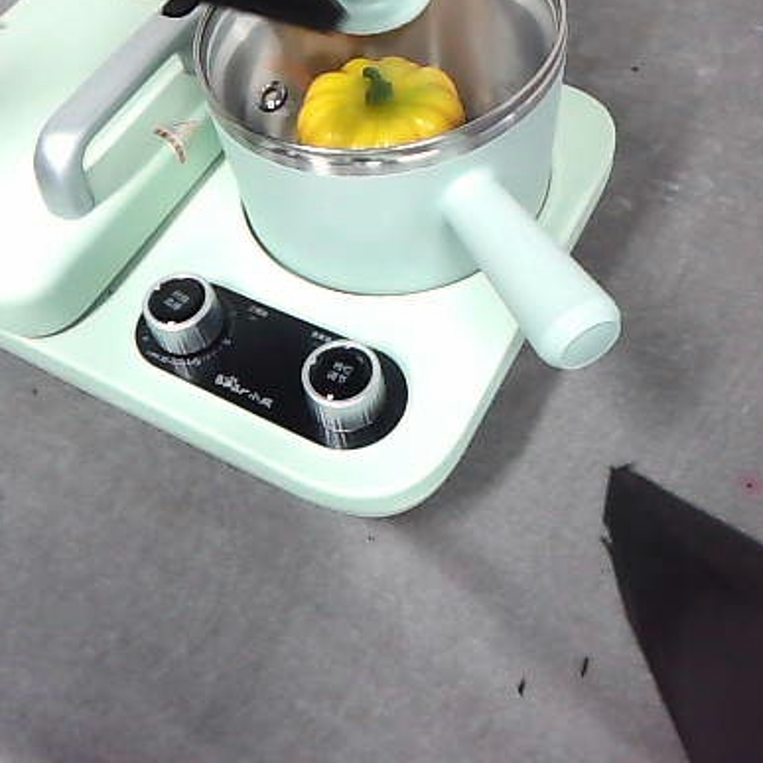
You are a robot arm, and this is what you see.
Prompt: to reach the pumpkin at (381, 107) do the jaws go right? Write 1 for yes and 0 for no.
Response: 1

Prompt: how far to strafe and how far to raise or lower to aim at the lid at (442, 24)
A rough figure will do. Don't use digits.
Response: right: six centimetres / up: four centimetres

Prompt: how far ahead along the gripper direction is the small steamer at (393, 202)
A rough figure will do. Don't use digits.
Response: twenty-four centimetres

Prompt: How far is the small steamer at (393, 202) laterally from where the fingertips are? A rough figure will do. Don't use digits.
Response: right: four centimetres

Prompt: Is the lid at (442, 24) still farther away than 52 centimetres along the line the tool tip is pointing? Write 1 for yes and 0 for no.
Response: 0

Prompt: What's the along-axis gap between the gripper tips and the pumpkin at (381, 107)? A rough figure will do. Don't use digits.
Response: thirty centimetres

